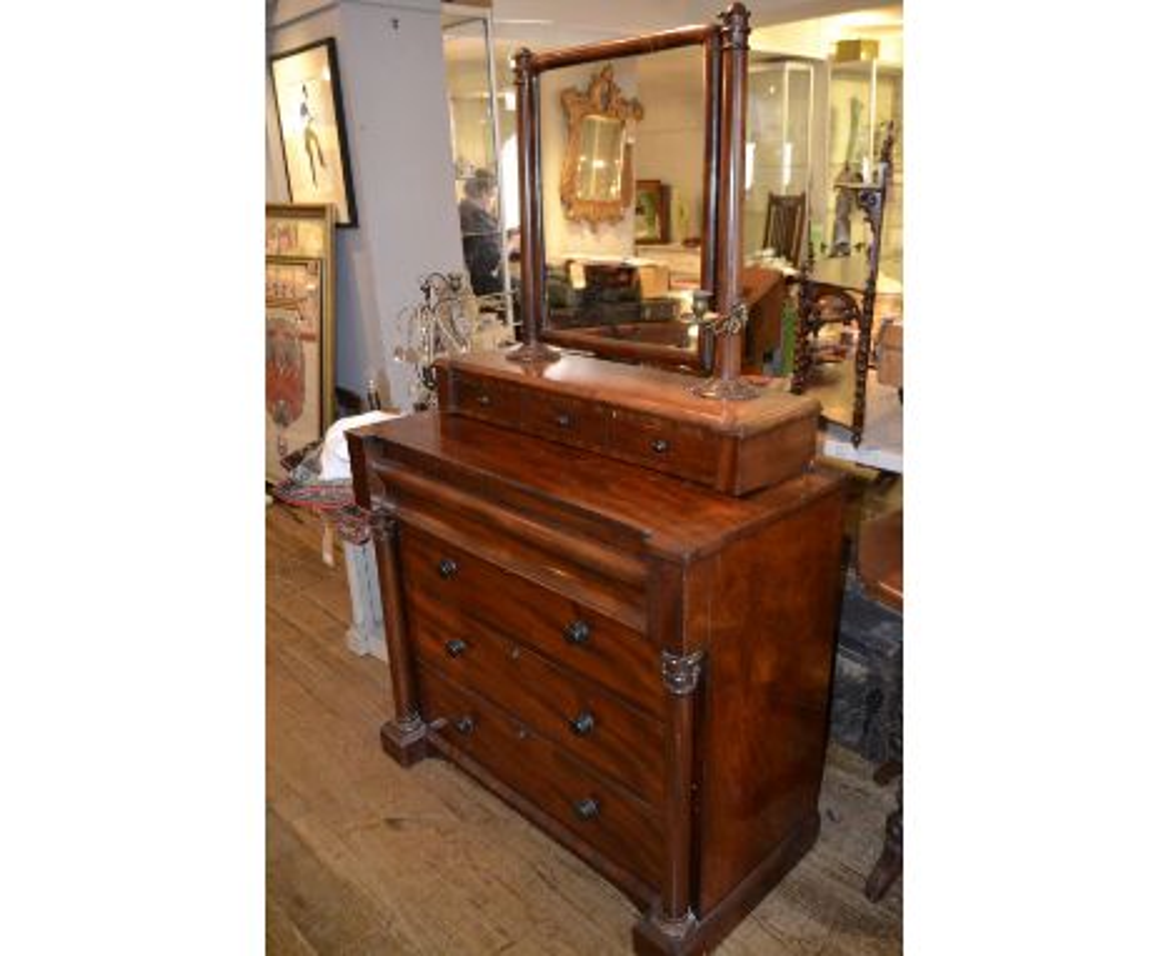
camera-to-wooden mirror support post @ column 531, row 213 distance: 9 feet.
